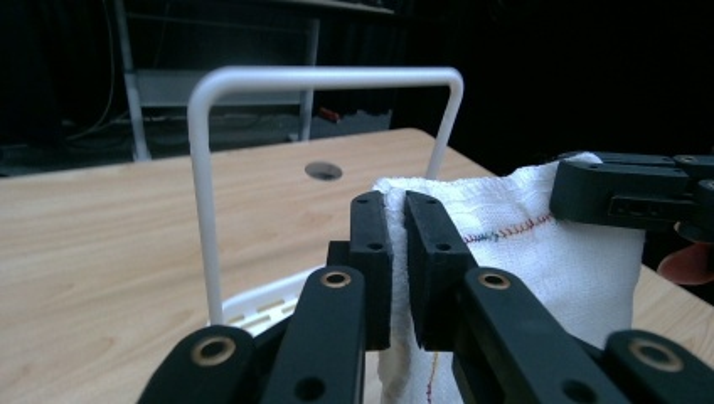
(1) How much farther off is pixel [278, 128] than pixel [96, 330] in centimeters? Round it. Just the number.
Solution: 185
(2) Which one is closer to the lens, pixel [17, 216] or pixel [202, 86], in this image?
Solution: pixel [202, 86]
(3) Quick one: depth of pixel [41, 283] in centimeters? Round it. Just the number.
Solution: 27
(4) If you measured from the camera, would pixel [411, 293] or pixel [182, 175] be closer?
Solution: pixel [411, 293]
